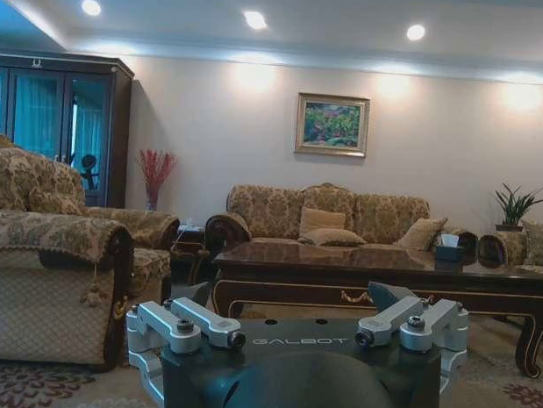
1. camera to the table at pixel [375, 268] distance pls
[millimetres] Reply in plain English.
The distance between the lens and the table at pixel [375, 268] is 1661 mm.
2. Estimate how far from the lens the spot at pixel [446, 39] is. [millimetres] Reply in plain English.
The spot at pixel [446, 39] appears at a camera distance of 3534 mm.
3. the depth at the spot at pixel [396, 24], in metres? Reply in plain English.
The z-distance from the camera to the spot at pixel [396, 24] is 3.340 m.
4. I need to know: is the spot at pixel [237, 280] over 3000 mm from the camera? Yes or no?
no
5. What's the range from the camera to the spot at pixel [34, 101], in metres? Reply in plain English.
From where the picture was taken, the spot at pixel [34, 101] is about 3.431 m away.
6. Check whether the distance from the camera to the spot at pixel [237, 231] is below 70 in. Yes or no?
no
